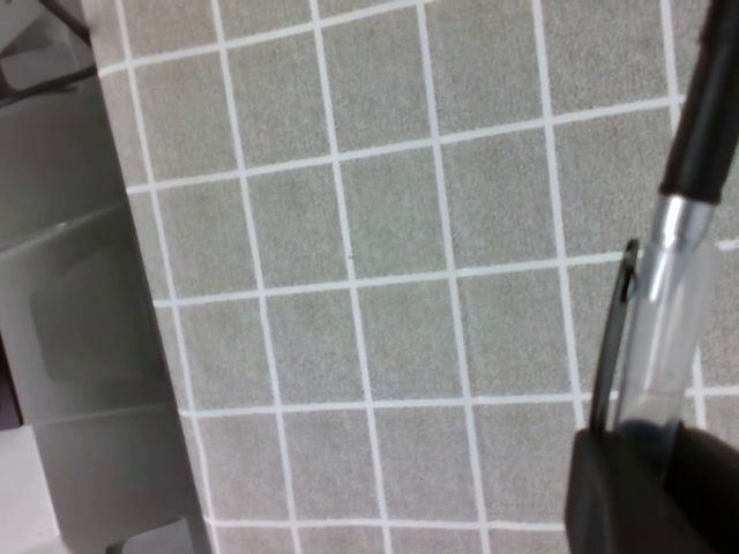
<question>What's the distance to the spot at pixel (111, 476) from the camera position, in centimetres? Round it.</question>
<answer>45 cm</answer>
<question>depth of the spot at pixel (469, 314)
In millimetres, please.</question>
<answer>255 mm</answer>
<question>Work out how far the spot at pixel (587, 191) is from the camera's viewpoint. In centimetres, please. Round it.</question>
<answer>24 cm</answer>
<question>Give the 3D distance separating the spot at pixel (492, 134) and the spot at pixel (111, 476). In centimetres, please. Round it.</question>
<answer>34 cm</answer>
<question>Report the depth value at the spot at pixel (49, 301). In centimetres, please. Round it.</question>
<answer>37 cm</answer>
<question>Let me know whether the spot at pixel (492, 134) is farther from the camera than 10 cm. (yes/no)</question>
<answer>yes</answer>
